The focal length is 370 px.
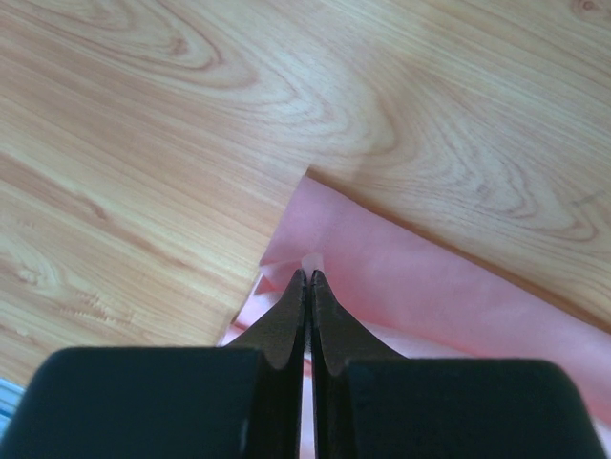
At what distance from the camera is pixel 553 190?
0.529ft

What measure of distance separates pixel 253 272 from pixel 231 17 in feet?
0.431

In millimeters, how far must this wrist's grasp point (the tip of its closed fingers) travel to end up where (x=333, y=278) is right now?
59

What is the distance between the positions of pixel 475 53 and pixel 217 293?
0.619 feet

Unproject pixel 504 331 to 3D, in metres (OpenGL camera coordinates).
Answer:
(0.105, -0.054, -0.201)

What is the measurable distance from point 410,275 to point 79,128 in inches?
7.53

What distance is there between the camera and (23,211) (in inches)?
9.25

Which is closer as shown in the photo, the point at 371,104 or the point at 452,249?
the point at 371,104

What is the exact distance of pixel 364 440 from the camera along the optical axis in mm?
30

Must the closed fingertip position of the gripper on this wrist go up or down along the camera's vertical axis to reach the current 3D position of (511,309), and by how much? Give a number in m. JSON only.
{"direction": "down", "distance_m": 0.020}

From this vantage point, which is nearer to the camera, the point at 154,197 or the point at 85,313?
the point at 154,197

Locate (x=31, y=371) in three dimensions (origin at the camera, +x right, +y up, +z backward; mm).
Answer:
(-259, -128, -340)

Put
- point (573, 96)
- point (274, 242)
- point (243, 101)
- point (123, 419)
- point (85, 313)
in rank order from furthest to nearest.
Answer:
point (85, 313), point (274, 242), point (243, 101), point (573, 96), point (123, 419)

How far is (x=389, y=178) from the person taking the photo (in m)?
0.174

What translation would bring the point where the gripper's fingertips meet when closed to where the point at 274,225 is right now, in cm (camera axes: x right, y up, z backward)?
(-1.9, 2.4, -5.2)

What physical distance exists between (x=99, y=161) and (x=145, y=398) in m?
0.206

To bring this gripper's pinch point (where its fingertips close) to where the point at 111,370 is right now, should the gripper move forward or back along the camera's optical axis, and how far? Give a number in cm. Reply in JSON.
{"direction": "back", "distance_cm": 11.6}

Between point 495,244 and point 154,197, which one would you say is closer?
point 495,244

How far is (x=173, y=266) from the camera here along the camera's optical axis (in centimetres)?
23.2

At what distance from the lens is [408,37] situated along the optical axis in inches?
5.63

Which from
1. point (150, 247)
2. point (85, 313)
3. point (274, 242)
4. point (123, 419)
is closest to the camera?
point (123, 419)

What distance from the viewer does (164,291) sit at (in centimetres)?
24.6

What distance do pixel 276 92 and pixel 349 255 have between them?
0.089m

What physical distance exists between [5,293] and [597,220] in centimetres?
38.7

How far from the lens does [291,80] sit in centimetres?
16.0

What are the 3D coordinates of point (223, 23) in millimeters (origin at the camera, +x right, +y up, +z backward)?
(-37, 87, -154)

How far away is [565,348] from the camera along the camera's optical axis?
0.651 feet
